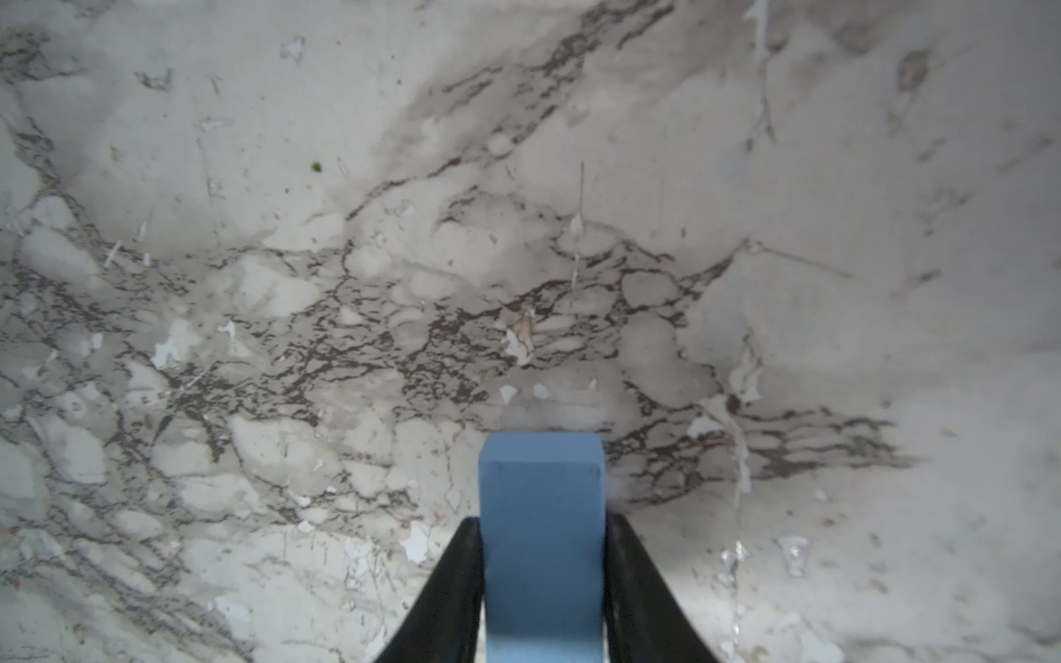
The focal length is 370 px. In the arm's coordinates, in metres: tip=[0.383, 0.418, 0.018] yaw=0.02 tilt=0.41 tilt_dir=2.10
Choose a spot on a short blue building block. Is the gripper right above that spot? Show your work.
Short blue building block: pixel (541, 487)
Where the gripper would land: (535, 540)
Gap right in the picture ≈ 0.003 m
Gap up in the picture ≈ 0.019 m
Picture right, in the arm's axes = (cos(yaw), sin(yaw)) = (cos(0.02), sin(0.02)) = (1.000, 0.020)
Picture up, in the arm's axes = (-sin(yaw), cos(yaw)) = (-0.020, 1.000)
Move = gap right · picture right + gap up · picture up = 0.003 · (1.000, 0.020) + 0.019 · (-0.020, 1.000) = (0.003, 0.019) m
Goal = tip + move = (0.383, 0.418) + (0.003, 0.019) = (0.386, 0.437) m
Distance to move = √(0.003² + 0.019²) = 0.019 m
Lined up (within 0.02 m)? 0.019 < 0.02, so yes
